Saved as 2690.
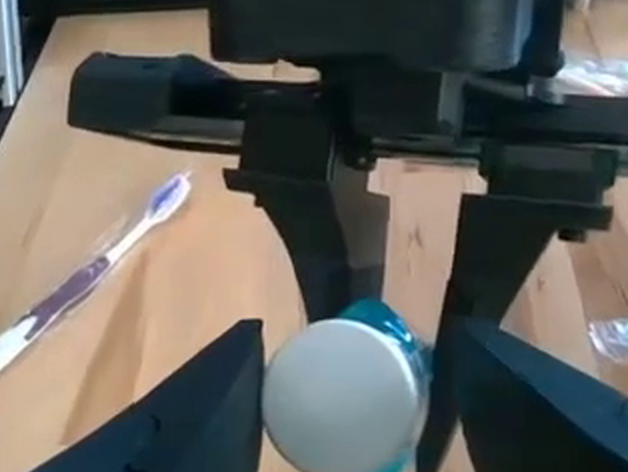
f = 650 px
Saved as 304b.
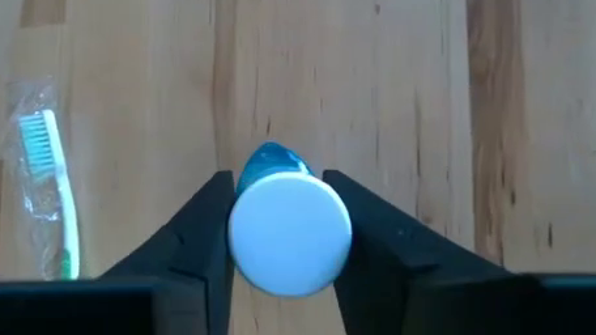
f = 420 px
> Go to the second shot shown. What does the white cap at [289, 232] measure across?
0.9 inches
